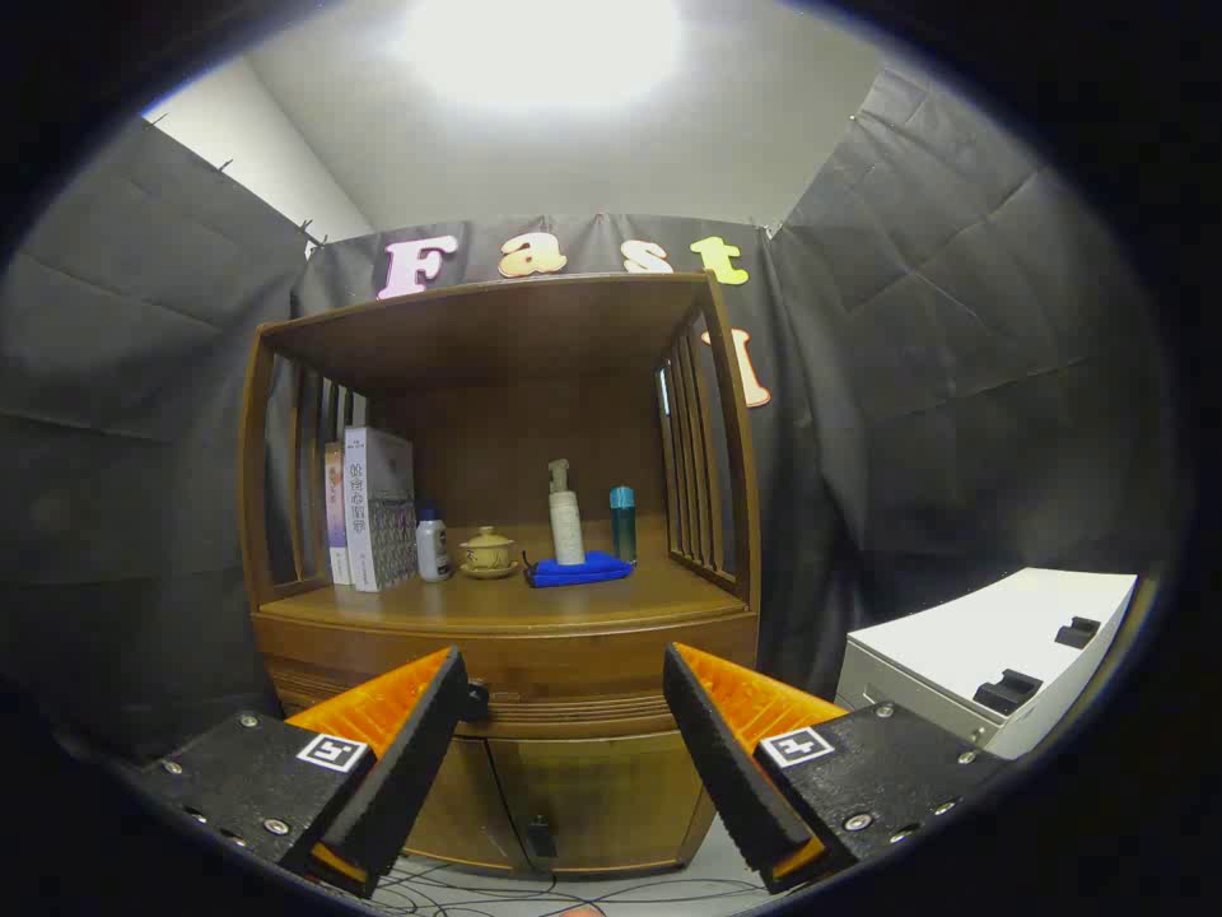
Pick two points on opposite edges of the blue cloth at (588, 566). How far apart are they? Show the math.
Physical span: about 12.9 cm
Opposite edges: (527, 574), (624, 562)
Span in the image = sqrt((624 - 527)^2 + (574 - 562)^2) = 98 px
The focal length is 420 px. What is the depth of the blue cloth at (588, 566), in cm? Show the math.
Distance from the camera = focal length * physical span / span in the image = 420 * 12.9 / 98 = 55.3 cm
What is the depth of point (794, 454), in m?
1.13
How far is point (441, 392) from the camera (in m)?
0.72
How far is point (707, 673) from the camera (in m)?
0.12
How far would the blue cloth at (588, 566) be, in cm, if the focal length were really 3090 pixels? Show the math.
Distance from the camera = focal length * physical span / span in the image = 3090 * 12.9 / 98 = 406.7 cm
